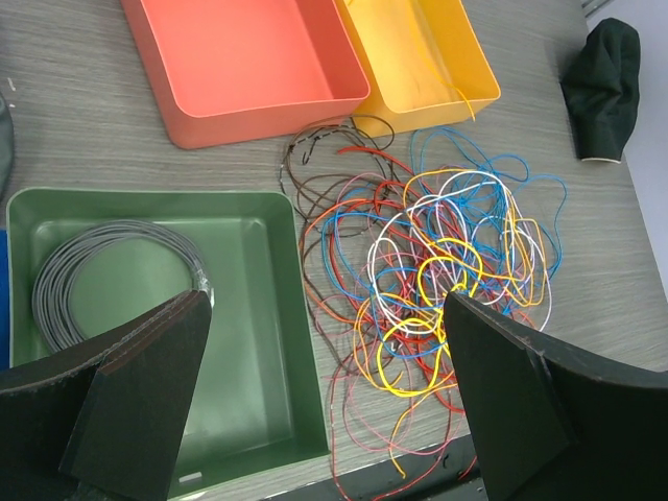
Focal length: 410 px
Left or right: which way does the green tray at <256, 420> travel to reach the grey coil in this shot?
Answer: Left
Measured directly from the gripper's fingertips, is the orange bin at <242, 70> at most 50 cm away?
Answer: Yes
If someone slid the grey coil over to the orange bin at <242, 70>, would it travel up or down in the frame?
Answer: Up
